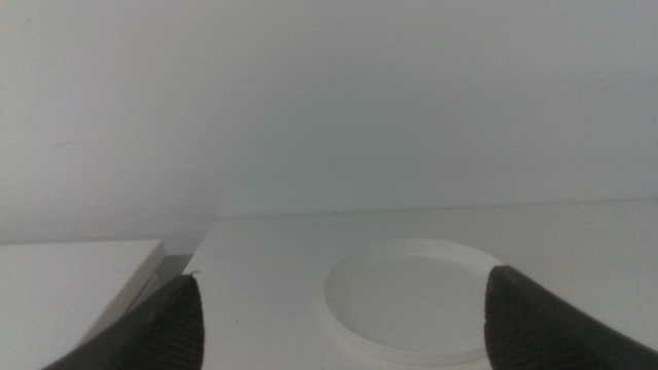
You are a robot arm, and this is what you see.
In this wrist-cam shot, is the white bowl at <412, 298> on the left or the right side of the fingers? Right.
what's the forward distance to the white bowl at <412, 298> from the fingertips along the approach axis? 280 mm.
